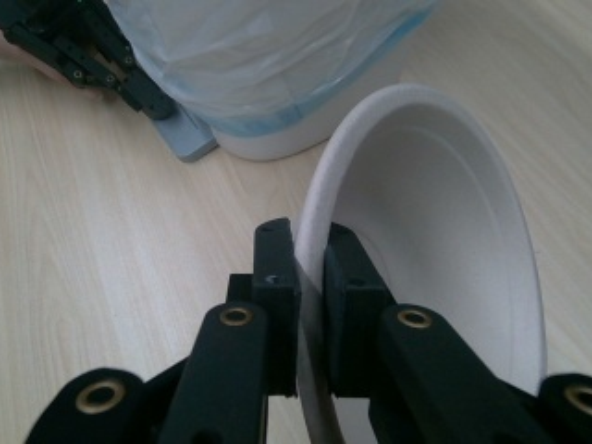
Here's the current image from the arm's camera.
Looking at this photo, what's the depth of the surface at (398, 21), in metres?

Roughly 0.23 metres.

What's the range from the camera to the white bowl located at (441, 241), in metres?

Roughly 0.18 metres.

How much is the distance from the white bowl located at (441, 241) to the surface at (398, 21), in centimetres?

Straight line: 13 centimetres.

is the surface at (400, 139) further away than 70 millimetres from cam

yes

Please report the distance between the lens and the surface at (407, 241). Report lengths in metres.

Close to 0.18 metres.

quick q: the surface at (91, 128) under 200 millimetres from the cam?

no

